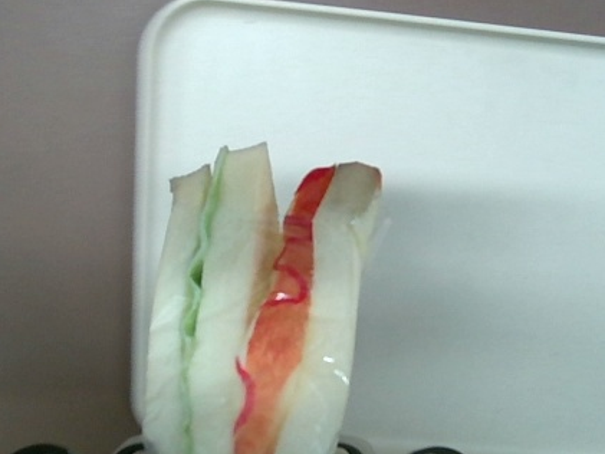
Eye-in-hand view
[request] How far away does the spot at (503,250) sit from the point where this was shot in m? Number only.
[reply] 0.326
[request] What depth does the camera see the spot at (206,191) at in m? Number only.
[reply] 0.122
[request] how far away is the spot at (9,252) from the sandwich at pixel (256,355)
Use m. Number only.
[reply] 0.276
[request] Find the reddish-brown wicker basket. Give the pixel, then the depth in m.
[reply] No reddish-brown wicker basket visible.
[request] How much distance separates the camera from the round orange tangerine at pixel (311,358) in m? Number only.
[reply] Round orange tangerine not found.
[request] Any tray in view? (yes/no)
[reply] Yes.
